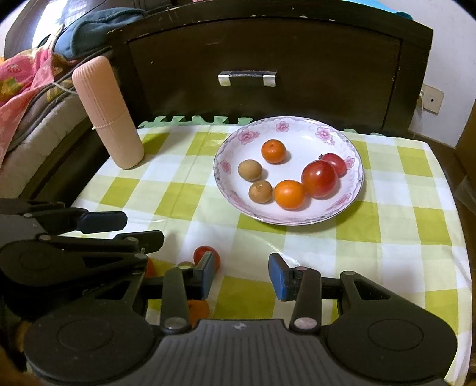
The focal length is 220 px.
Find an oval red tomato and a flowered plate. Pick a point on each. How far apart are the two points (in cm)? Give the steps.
Oval red tomato: at (319, 176), depth ~ 22.3 cm
Flowered plate: at (306, 138), depth ~ 30.1 cm
Gap in the image plane ~ 6.7 cm
Depth gap = 30.1 - 22.3 = 7.8 cm
Distance = sqrt(gap in the image plane**2 + depth gap**2) = sqrt(6.7**2 + 7.8**2) = 10.3 cm
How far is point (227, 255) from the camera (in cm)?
23.3
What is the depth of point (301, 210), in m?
0.240
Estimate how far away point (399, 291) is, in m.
0.174
